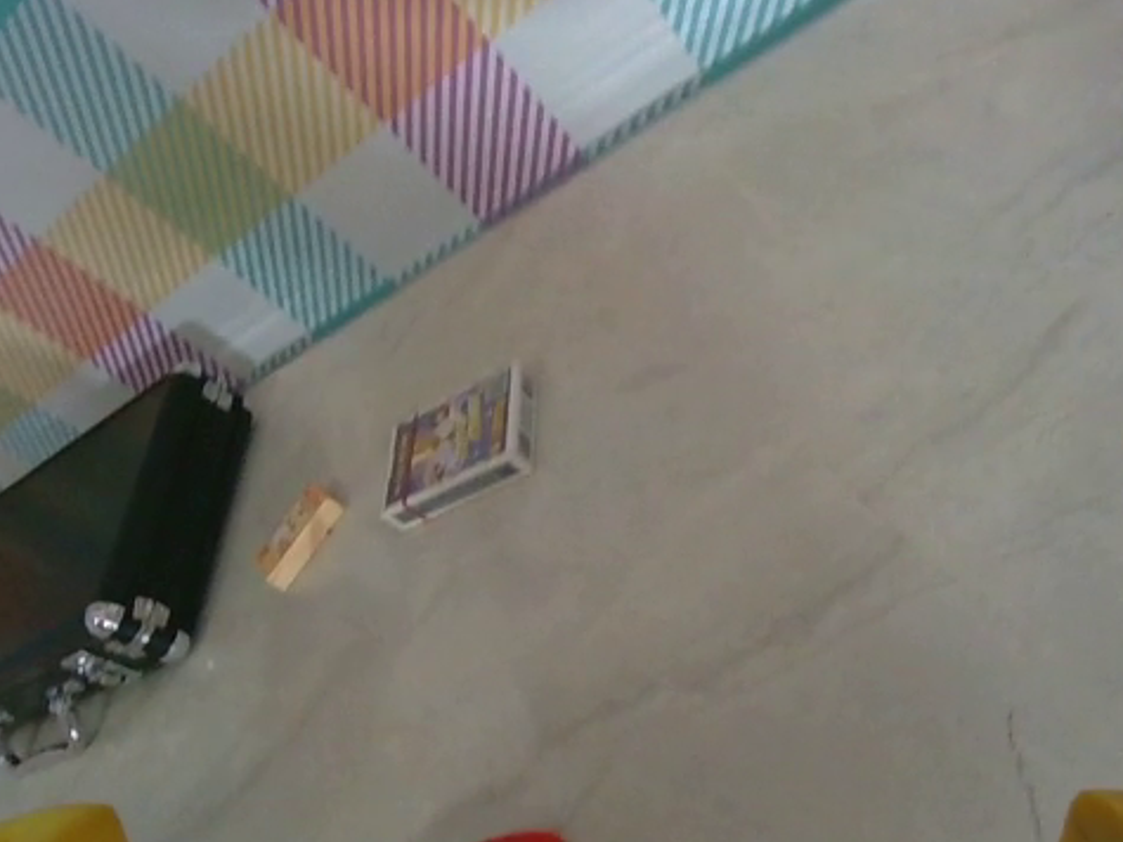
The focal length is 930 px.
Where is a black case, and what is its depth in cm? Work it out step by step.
Position in the image: (55, 549)
Edge pixels: (4, 758), (182, 371)
Span in the image = √((182 − 4)² + (758 − 371)²) = 426 px
True span ≈ 29.6 cm
Distance from the camera = focal length × true span ÷ span in the image = 930 × 29.6 ÷ 426 = 64.6 cm
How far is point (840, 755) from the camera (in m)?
0.28
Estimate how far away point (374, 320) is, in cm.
63.0
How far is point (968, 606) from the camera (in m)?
0.28
